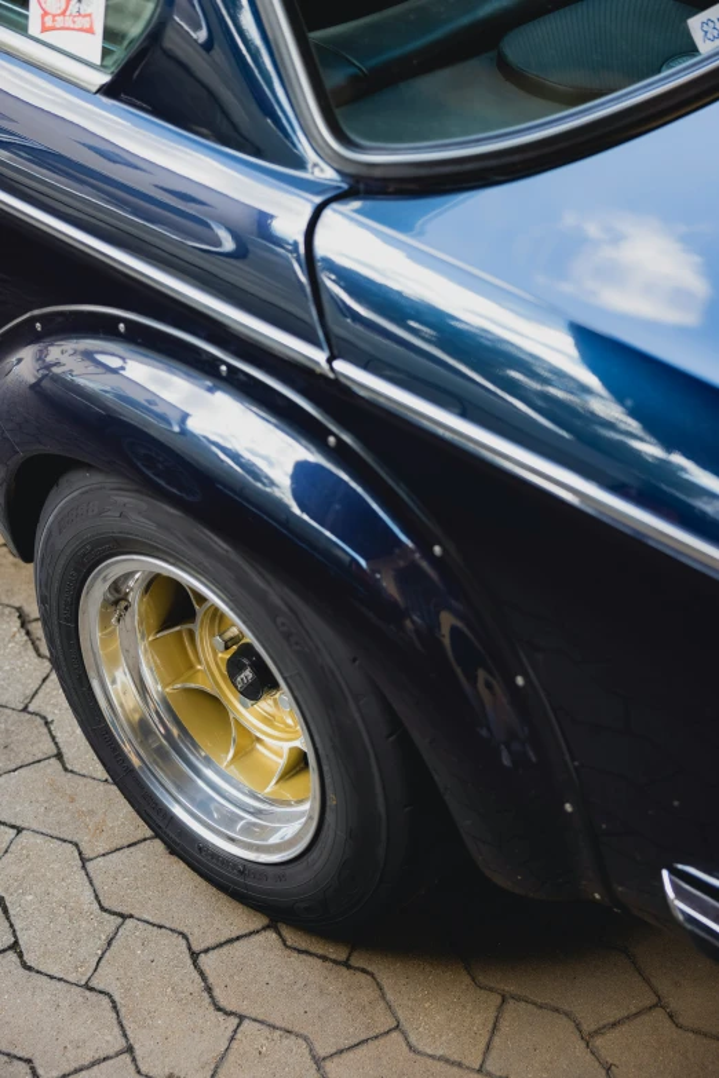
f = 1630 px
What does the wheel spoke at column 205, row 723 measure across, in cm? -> 5 cm
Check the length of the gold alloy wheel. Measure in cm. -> 38 cm
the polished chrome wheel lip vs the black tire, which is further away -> the polished chrome wheel lip
